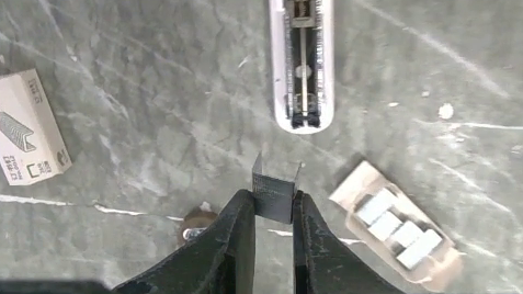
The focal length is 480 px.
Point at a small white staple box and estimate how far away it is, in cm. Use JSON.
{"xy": [14, 111], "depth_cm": 22.8}
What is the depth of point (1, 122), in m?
0.228
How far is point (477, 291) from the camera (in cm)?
29.1
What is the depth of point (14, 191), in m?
0.265
